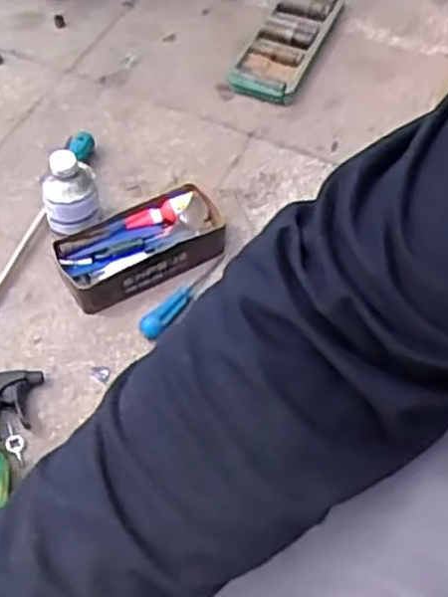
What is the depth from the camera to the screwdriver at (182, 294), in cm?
86.4
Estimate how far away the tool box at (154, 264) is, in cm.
89.0
